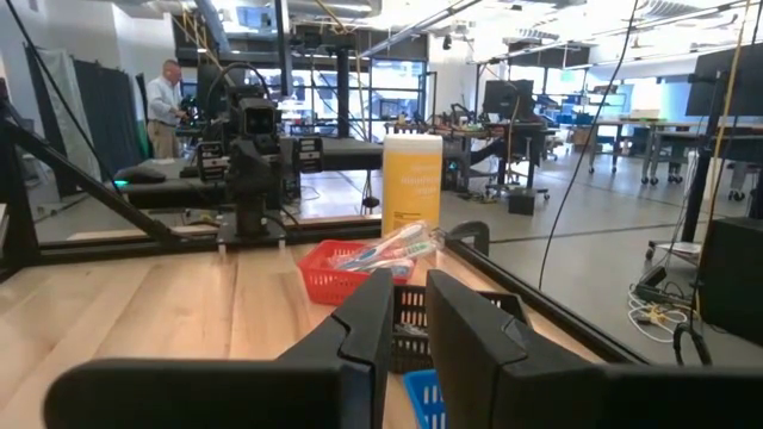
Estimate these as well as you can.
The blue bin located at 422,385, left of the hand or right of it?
right

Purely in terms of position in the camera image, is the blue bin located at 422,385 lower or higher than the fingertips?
The blue bin located at 422,385 is lower in the camera image.

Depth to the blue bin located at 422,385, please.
That's 30.0 cm.

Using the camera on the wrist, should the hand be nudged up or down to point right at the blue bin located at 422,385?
Direction: down.

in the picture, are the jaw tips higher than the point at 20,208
No.

